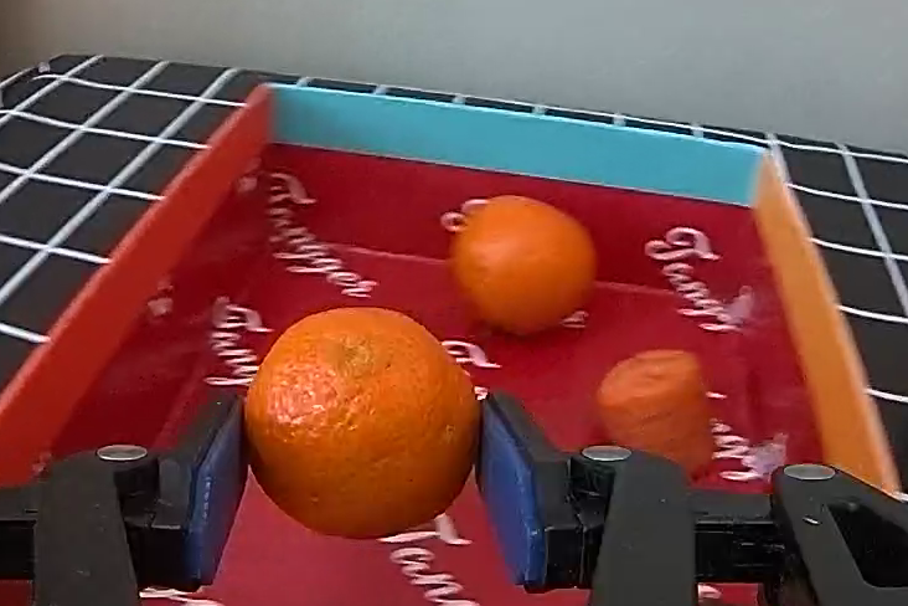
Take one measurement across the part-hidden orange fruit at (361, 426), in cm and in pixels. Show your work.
Real span ≈ 3.4 cm
Endpoints: (361, 308), (361, 538)
Span in pixels = 538 - 308 = 230 px
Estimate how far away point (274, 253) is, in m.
0.32
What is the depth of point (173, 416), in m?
0.24
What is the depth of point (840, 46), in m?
0.44
